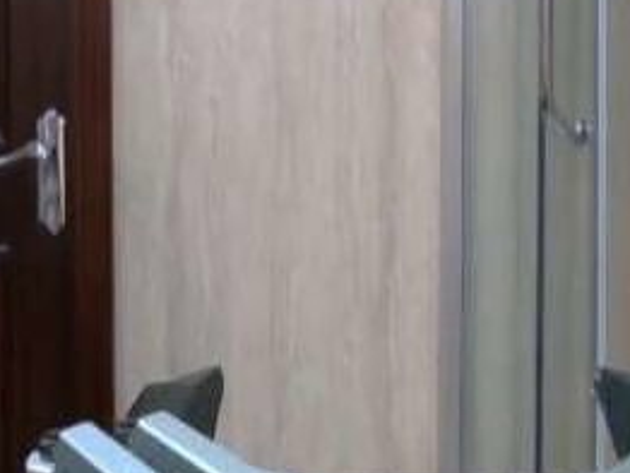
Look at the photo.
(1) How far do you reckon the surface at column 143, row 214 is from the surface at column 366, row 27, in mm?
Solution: 396 mm.
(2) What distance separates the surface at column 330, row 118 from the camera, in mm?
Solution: 1180 mm.
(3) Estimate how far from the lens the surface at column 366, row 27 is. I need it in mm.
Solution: 1170 mm.
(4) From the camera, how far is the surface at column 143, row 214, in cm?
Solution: 117.7 cm.
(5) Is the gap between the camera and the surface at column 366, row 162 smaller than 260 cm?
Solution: Yes.
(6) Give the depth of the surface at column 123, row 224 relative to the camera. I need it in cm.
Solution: 117.6 cm.
